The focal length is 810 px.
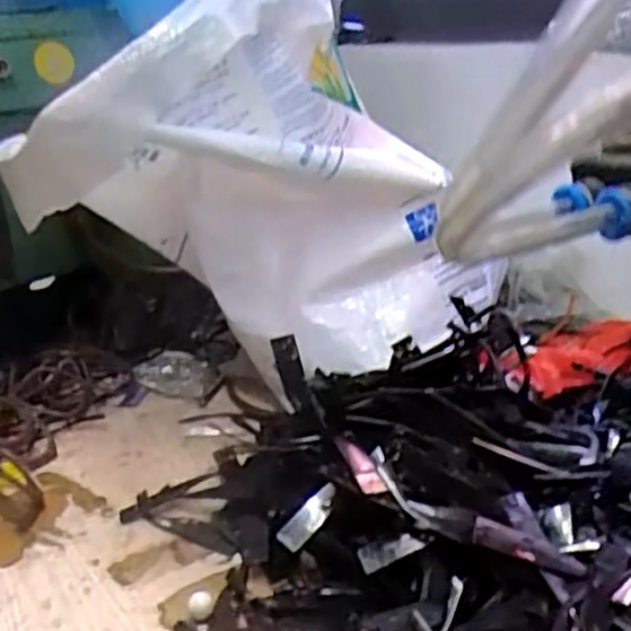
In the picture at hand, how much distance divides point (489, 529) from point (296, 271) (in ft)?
1.127

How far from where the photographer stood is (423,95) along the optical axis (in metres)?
1.348

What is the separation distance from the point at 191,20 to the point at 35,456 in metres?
0.487

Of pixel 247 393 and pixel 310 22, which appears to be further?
pixel 247 393

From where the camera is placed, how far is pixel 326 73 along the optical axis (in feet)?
3.343

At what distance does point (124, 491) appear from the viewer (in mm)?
797

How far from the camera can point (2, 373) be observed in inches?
37.54

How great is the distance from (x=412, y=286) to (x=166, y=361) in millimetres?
346

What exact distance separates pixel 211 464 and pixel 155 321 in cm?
32.6

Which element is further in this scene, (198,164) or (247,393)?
(247,393)

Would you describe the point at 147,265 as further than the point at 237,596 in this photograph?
Yes

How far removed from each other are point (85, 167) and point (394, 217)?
31.1cm

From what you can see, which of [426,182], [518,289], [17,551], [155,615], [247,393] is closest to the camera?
[155,615]

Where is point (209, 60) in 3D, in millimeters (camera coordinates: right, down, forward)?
(-91, -218, 688)

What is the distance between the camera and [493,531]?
599 millimetres

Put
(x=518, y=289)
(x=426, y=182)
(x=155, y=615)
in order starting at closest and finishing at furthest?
(x=155, y=615) → (x=426, y=182) → (x=518, y=289)

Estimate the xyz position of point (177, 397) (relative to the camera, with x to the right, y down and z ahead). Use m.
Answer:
(-0.167, 0.100, 0.977)

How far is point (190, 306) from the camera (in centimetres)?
108.1

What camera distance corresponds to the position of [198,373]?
99.8 centimetres

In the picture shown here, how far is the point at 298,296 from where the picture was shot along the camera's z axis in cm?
83.4

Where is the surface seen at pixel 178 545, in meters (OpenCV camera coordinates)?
(-0.121, 0.205, 0.717)

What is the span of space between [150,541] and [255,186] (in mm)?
350

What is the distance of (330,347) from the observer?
825 millimetres
